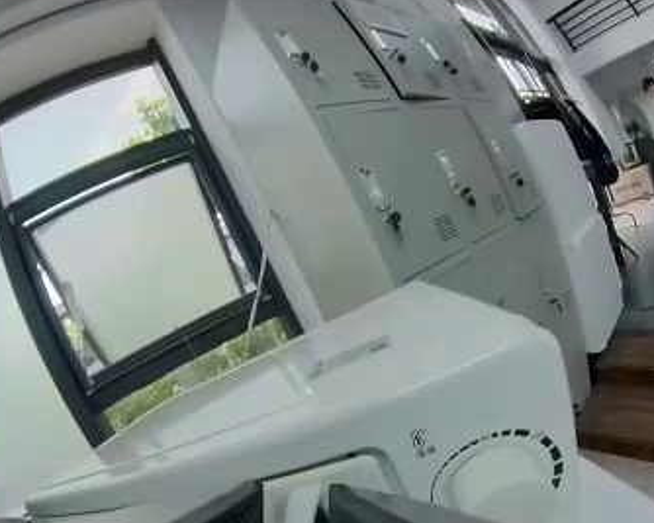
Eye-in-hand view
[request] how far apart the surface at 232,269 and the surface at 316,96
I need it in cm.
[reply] 86.2 cm
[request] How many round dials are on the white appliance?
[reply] There is one round dial visible.
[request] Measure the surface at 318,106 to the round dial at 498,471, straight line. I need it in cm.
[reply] 75.7 cm
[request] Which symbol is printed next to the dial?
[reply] A thermometer symbol
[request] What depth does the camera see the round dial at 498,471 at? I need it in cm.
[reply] 7.9 cm
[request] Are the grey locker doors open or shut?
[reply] Shut
